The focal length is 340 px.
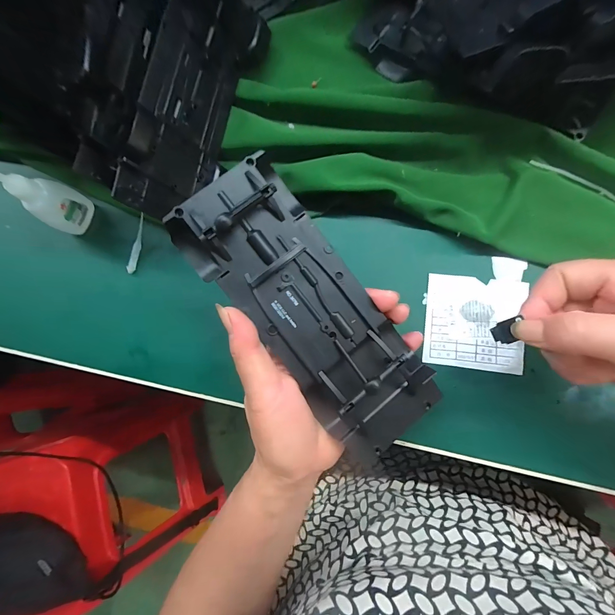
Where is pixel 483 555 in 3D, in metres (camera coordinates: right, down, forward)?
(0.129, 0.181, 0.246)

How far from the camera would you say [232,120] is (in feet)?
0.92

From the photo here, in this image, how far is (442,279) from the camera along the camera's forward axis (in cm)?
25.7

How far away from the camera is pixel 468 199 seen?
9.84 inches

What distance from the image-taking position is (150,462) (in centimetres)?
108.1

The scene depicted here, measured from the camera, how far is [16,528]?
0.54 m

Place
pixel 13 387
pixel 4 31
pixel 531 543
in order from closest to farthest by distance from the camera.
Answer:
pixel 4 31
pixel 531 543
pixel 13 387

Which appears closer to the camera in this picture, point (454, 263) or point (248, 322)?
point (248, 322)

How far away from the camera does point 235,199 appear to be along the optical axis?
198mm

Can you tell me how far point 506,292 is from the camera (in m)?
0.25

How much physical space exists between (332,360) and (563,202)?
201 millimetres

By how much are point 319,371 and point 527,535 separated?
236mm

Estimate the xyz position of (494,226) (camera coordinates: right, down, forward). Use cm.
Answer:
(13.6, -5.9, 24.5)

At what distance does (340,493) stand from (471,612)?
17.6 cm

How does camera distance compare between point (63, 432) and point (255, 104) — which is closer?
point (255, 104)

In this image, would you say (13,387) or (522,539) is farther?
(13,387)

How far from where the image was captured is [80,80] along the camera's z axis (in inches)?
8.38

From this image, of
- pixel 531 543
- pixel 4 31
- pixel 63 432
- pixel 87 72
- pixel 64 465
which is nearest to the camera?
pixel 4 31

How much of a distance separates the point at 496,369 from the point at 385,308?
10.5 centimetres

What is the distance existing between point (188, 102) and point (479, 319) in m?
0.27

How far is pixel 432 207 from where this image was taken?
0.818ft

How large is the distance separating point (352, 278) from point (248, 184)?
8.4 centimetres

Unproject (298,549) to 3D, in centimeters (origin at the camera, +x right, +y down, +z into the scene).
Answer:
(-0.9, 25.0, 34.8)
